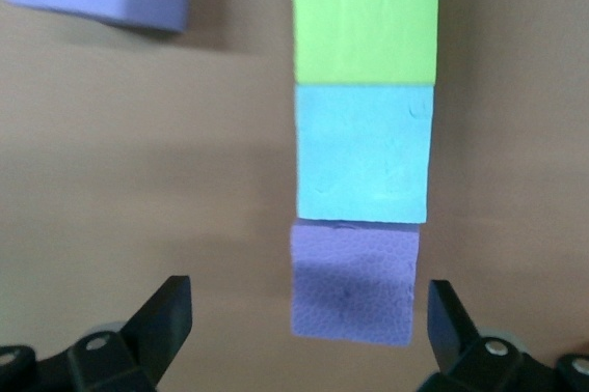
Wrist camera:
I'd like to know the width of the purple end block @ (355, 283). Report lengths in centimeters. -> 5.6
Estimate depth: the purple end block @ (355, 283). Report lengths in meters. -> 0.183
